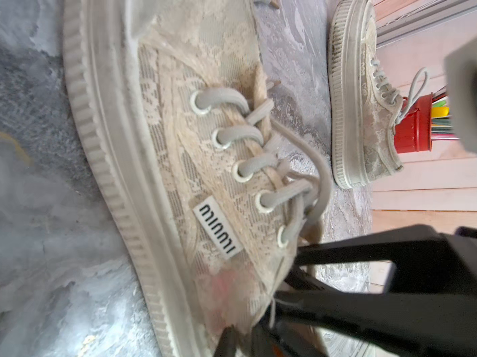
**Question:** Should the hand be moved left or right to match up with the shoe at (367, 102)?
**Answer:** Right.

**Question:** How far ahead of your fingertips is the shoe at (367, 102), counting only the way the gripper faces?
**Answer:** About 270 millimeters.

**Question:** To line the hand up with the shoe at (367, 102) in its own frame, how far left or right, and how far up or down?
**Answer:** 168 millimeters right and 67 millimeters up.

